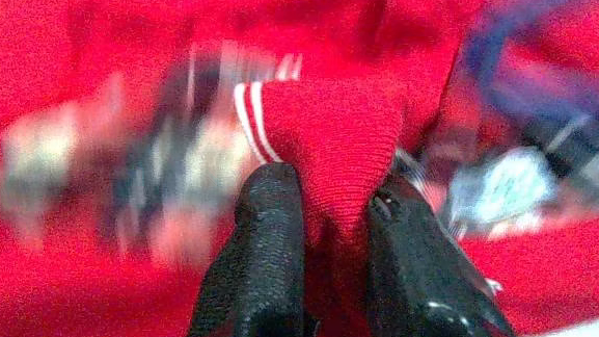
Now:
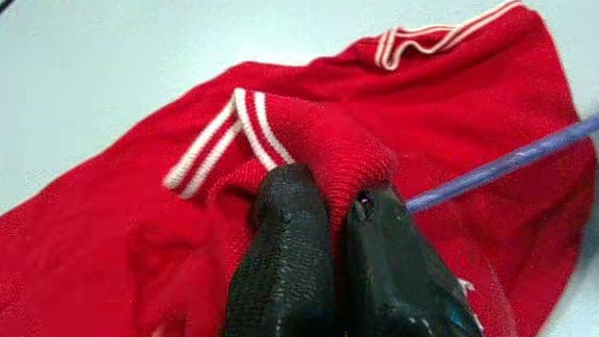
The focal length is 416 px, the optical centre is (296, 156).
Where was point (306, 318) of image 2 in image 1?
on the gripper
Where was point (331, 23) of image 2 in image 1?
out of view
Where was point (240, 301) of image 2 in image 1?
on the gripper
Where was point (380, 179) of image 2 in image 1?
on the gripper
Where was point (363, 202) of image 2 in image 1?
on the gripper
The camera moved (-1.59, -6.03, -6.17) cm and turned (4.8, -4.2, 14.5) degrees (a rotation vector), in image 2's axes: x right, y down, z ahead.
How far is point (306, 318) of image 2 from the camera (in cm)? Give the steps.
Same point in image 1: it moves with the camera, so can't triangulate
Depth ≈ 5.6 cm
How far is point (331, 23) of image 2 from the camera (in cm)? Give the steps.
Same point in image 1: out of view, so can't triangulate
Depth ≈ 37.1 cm
